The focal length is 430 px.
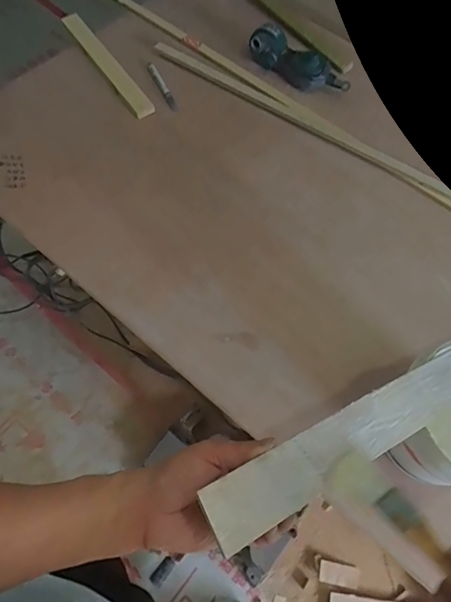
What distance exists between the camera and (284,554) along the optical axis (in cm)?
117.3

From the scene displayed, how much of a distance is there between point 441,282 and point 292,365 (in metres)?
0.361

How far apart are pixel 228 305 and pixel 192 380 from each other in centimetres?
14.9

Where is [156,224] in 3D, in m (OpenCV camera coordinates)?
(-0.114, -0.126, 0.706)

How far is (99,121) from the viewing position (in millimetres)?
788

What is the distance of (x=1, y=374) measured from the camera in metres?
1.383

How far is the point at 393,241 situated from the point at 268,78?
16.87 inches

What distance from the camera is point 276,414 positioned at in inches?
22.87

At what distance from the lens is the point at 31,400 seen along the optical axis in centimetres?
130.7

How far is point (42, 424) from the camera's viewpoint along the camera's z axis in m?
1.304

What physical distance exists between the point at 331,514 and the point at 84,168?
3.577 ft

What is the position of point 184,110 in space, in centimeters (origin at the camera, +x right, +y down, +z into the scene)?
(-8.0, -37.1, 83.2)

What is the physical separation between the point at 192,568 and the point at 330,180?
1035mm

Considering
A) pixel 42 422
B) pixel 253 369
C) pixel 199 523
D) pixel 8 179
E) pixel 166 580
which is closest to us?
pixel 199 523

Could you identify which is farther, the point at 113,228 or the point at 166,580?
the point at 166,580

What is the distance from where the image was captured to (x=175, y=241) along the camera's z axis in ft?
2.294

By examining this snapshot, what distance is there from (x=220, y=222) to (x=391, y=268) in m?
0.338

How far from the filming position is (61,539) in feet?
1.048

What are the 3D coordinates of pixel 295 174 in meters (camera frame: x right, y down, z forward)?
(0.122, -0.220, 0.741)

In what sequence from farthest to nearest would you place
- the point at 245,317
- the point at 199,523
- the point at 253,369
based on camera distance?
1. the point at 245,317
2. the point at 253,369
3. the point at 199,523

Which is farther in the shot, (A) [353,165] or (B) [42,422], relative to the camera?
(B) [42,422]

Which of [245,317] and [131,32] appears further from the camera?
[131,32]

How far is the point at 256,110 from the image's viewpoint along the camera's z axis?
0.817m
